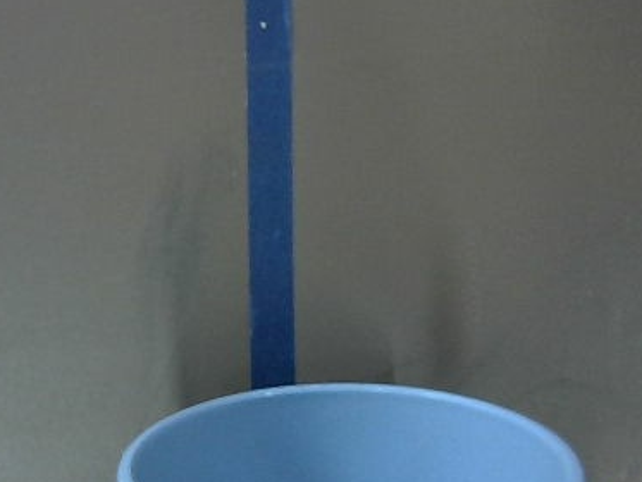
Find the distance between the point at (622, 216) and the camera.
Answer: ~0.186 m
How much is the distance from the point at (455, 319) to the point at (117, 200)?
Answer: ~0.081 m
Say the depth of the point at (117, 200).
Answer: ~0.176 m
